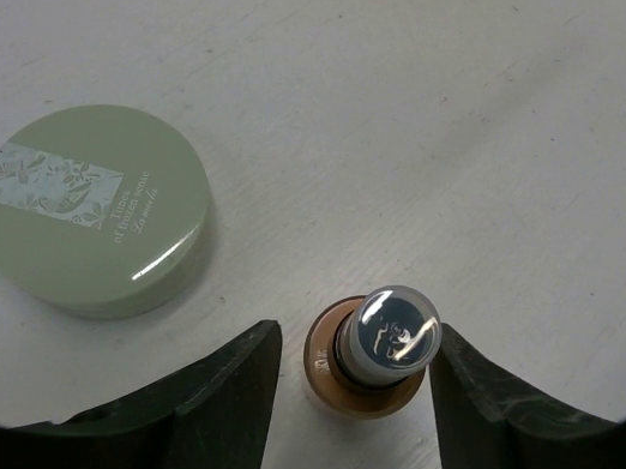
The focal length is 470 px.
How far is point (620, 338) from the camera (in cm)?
20.8
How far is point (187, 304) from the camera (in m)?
0.18
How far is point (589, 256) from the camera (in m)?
0.22
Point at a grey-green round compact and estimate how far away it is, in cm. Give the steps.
Pixel: (102, 191)
Edges: (102, 106), (102, 317)
Apparent span = 317 - 106 = 211 px
True span ~ 7.8 cm
Distance from the camera = focal length * true span / apparent span = 470 * 7.8 / 211 = 17.4 cm
